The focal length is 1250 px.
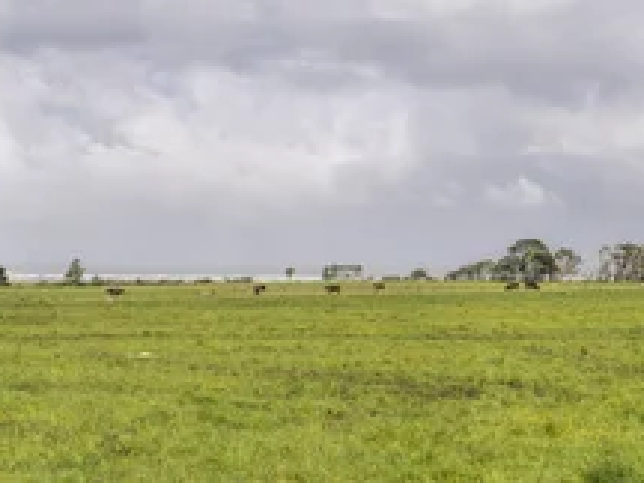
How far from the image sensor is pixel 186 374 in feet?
142

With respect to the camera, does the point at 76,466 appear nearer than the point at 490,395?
Yes

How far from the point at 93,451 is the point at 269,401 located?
9744mm

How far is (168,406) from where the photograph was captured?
1312 inches

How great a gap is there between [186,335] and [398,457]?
4352 cm

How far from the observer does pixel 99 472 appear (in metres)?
23.5

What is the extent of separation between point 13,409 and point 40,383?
7.58 m

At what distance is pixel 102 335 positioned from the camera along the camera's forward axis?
226ft

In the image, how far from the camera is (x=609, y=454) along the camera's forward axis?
24.3 meters

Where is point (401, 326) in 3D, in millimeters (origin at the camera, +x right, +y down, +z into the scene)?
(4792, 5145, 75304)

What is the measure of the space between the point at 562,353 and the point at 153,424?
90.3ft

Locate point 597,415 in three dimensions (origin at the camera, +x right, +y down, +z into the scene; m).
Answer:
(6.98, 4.42, 31.30)

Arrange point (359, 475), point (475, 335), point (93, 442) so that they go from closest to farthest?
point (359, 475), point (93, 442), point (475, 335)

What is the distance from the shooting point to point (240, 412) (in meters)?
32.6

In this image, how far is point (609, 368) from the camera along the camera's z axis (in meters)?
46.4

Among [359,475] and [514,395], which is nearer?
[359,475]

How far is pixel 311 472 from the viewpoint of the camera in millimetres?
22980

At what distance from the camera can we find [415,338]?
63.9m

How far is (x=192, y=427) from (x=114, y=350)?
26892 mm

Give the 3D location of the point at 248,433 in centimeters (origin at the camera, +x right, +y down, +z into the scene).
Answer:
(-167, 442, 2872)

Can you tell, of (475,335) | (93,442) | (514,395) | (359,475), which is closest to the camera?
(359,475)

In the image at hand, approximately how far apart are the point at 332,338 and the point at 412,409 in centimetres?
2989

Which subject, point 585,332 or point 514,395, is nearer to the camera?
point 514,395
